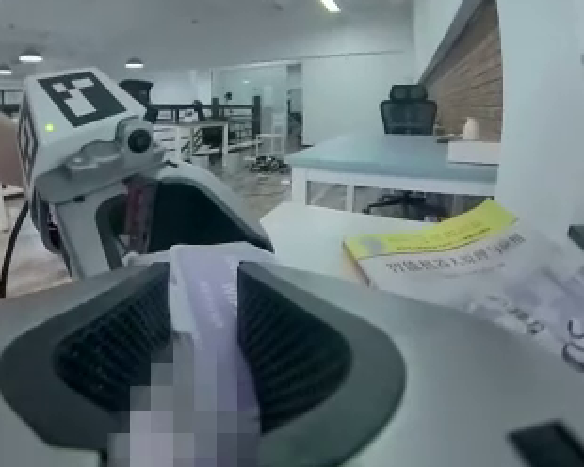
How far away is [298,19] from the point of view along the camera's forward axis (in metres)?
4.099

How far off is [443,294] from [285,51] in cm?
507.2

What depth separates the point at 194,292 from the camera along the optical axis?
12.6 cm

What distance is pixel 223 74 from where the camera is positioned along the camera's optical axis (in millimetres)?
4279

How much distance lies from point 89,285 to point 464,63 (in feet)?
7.883

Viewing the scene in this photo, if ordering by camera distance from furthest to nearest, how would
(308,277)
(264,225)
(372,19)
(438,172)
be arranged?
(372,19) → (438,172) → (264,225) → (308,277)

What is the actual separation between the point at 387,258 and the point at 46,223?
28.3 centimetres

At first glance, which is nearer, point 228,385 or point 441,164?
point 228,385

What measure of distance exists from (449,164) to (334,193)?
265.2cm

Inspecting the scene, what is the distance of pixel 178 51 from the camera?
3.991m

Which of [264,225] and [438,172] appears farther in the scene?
[438,172]

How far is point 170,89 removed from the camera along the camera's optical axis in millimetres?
4188

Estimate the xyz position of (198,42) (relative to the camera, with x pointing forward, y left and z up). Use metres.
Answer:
(3.989, 1.508, 3.271)

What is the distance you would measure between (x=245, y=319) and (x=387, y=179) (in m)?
0.902

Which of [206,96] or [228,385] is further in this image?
[206,96]

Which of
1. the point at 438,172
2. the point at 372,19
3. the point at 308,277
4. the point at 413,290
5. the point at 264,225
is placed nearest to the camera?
the point at 308,277

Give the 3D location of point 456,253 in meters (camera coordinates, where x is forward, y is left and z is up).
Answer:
(0.289, -0.161, -0.027)

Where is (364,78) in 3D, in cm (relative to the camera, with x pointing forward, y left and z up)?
(434.1, -132.7, 243.9)

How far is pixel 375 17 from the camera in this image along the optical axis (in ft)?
13.348

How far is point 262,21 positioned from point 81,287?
5.410 metres

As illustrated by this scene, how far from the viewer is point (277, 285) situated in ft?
0.326

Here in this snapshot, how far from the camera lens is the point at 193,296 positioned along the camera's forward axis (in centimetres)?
12.5

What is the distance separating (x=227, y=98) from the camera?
14.473 feet
